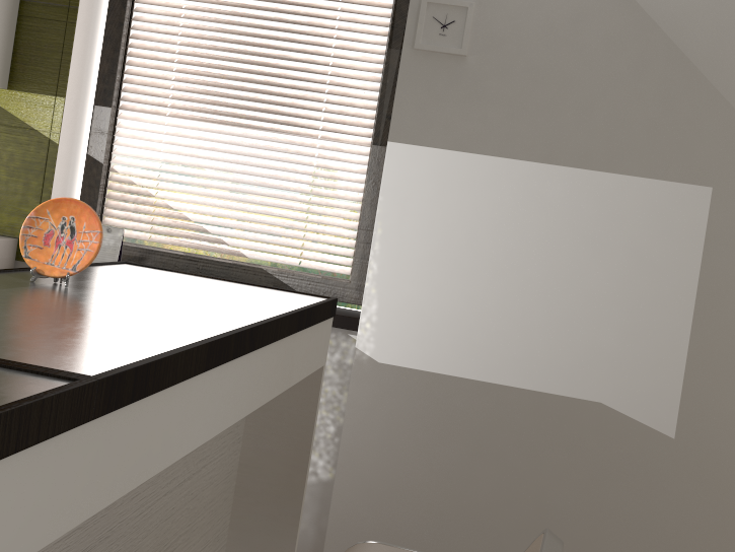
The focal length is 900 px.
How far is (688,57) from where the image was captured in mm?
2893

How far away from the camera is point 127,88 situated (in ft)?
11.7

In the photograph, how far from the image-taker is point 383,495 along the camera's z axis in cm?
314

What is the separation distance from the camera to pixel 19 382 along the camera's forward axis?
43.9 inches

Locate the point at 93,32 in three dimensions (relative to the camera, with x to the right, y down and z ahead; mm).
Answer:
(-1059, -942, 3514)

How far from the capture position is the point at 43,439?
105 cm

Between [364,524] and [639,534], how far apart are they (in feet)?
3.06

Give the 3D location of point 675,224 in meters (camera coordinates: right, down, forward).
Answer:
(1.02, -0.17, 2.93)

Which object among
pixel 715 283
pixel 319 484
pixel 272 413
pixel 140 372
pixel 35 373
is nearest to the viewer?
pixel 35 373

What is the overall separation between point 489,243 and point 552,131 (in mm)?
431

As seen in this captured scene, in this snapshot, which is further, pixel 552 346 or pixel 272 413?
pixel 552 346

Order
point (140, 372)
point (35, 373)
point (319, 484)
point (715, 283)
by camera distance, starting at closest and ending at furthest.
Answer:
point (35, 373) → point (140, 372) → point (715, 283) → point (319, 484)

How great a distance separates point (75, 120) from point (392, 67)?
1.24 metres

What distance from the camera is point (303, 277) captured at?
135 inches

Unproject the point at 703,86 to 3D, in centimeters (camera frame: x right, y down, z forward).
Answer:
(110, -62, 289)

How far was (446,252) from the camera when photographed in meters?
3.06

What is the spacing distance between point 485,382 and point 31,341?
1.94m

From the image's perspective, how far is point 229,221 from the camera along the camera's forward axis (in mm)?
3521

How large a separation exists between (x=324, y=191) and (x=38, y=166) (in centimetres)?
108

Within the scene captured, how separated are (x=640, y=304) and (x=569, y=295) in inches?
9.3

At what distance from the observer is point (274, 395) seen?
209cm

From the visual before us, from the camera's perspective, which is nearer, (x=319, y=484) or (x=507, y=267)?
(x=507, y=267)

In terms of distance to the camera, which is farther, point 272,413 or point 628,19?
point 628,19
